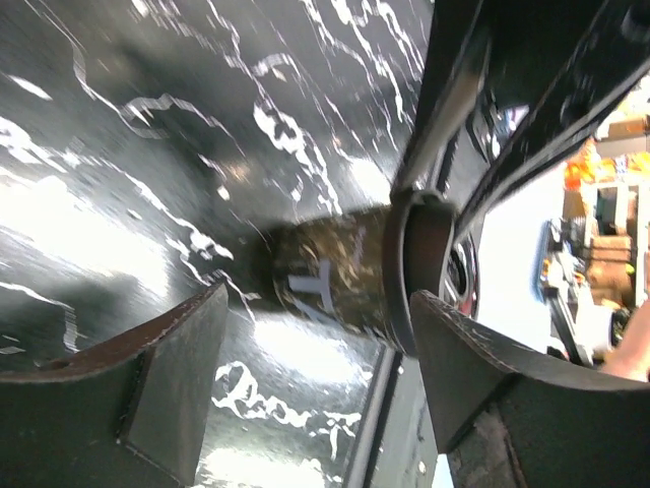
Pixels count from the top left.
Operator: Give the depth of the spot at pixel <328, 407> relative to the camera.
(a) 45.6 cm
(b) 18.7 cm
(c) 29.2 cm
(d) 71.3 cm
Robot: c
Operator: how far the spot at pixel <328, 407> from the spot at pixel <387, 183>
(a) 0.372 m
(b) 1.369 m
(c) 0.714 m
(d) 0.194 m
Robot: d
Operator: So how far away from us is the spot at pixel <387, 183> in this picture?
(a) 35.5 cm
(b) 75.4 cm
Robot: a
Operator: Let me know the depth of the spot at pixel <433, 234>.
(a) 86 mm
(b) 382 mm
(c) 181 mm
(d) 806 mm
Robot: c
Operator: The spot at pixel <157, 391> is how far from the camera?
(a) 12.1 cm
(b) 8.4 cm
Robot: b
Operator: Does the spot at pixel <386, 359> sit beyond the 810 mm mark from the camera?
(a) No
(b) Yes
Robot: a
